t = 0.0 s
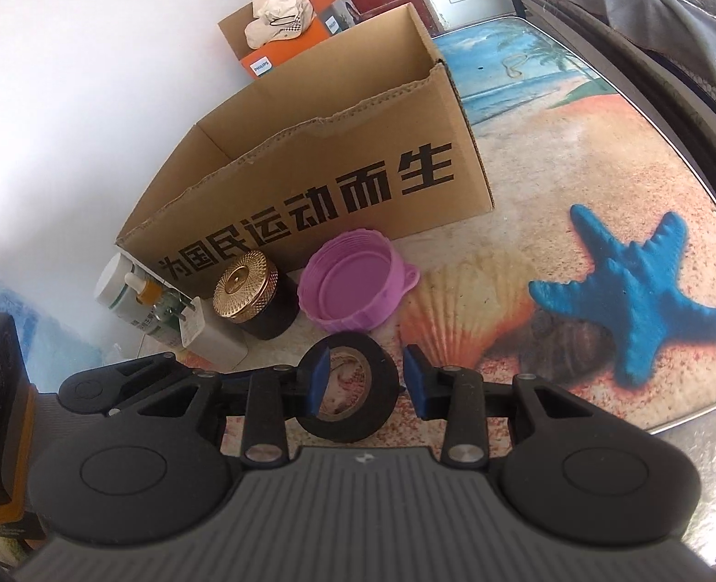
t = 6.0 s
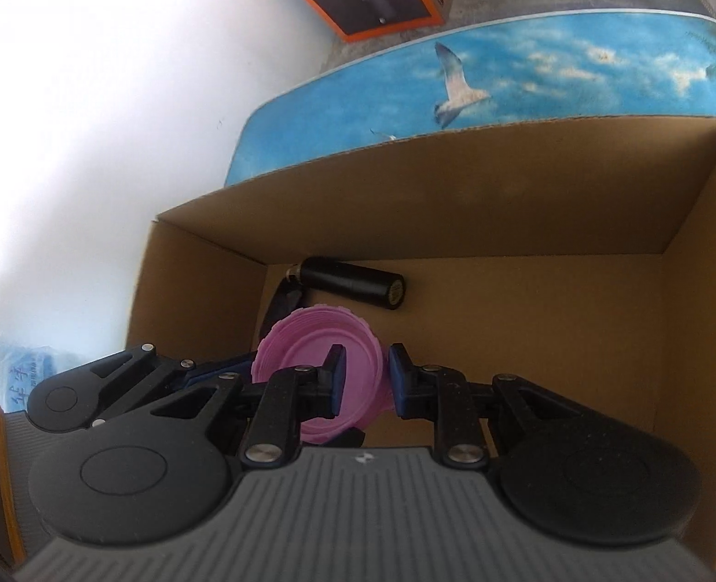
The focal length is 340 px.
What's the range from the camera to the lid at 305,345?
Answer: ~16.1 cm
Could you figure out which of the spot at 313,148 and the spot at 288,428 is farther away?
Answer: the spot at 313,148
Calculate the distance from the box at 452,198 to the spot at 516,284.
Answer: ~7.8 cm
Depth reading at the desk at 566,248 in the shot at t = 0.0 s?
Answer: ~18.2 cm
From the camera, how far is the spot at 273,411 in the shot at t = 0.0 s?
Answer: ~7.3 cm
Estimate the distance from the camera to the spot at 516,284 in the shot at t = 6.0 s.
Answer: ~18.1 cm
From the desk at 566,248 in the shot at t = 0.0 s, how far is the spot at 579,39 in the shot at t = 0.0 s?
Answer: ~72.5 cm
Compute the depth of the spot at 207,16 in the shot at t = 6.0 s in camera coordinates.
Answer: ~71.5 cm
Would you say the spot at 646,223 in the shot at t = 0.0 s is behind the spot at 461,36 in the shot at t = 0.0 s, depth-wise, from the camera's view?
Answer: nope
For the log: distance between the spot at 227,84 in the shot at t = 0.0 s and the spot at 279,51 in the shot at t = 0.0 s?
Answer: ~29.5 cm
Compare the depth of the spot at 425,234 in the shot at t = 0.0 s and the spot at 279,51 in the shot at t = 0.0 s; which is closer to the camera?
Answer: the spot at 425,234 in the shot at t = 0.0 s
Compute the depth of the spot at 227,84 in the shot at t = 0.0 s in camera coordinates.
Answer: ~124.5 cm
